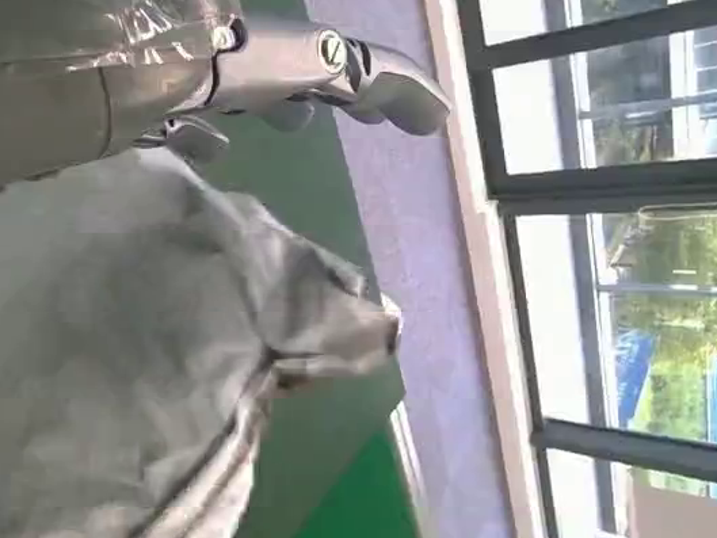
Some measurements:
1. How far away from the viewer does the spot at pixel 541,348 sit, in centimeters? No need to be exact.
Its depth is about 296 centimeters.
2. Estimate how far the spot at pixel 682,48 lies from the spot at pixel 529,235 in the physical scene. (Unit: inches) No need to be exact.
Just about 36 inches.
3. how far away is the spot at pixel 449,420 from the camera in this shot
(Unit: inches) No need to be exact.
I'd estimate 97 inches.
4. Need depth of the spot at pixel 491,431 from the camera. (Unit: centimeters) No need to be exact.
Roughly 285 centimeters.
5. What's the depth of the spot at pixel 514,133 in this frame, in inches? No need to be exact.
The depth is 102 inches.
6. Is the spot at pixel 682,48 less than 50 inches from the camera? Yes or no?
No
